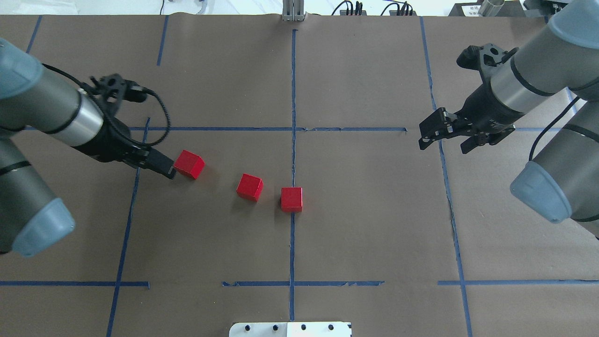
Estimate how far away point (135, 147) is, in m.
0.547
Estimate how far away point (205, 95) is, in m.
0.933
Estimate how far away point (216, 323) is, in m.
0.726
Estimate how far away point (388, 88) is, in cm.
94.3
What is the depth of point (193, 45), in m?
0.993
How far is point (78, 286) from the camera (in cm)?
74.6
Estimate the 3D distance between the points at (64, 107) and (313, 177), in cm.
55.2
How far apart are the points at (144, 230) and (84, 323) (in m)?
0.225
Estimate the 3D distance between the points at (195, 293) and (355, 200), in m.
0.436
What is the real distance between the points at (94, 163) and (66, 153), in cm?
8.2
